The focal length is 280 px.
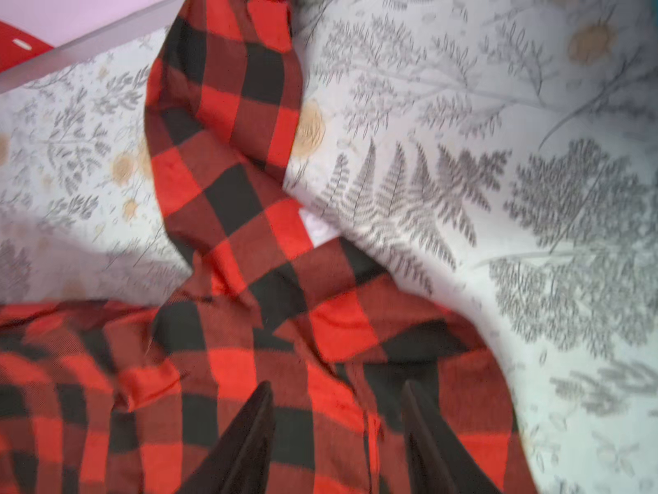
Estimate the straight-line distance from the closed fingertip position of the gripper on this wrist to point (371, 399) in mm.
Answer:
72

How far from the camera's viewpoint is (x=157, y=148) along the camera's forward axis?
8.67 inches

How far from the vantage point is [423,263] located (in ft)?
0.57

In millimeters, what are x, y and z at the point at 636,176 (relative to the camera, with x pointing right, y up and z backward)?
(159, 34, -137)

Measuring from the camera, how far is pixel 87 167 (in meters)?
0.29

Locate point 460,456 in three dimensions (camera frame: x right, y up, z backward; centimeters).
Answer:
(3.0, -4.4, -6.3)

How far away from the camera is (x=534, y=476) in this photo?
15.3cm

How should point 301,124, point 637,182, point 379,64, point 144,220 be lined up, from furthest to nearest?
point 144,220
point 301,124
point 379,64
point 637,182

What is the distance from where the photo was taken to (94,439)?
0.27 metres

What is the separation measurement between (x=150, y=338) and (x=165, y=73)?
0.20 metres

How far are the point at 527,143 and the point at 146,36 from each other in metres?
0.33

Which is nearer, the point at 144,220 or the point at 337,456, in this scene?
the point at 337,456

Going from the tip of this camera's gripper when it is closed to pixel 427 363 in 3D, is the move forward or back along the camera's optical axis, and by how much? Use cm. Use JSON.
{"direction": "forward", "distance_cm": 4.9}

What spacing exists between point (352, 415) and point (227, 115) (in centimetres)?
22.8

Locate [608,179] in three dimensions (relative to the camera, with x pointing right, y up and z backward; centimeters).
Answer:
(14.8, 3.4, -14.1)

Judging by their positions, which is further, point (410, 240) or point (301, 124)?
point (301, 124)

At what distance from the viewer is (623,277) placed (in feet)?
0.46

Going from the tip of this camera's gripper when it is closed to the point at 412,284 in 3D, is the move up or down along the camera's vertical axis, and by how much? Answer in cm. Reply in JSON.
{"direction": "up", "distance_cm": 2.6}

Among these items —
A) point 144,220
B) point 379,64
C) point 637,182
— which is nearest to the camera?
point 637,182

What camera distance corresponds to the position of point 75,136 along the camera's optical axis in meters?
0.30

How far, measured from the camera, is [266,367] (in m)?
0.20

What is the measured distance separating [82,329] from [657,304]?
1.278ft

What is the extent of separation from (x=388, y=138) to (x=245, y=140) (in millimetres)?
111

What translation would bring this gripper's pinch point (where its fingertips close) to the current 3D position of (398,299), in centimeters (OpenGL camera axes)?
(3.8, 2.1, -6.2)

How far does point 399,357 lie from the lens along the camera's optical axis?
149 mm

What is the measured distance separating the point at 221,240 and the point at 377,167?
12.7cm

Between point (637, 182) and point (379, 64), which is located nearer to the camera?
point (637, 182)
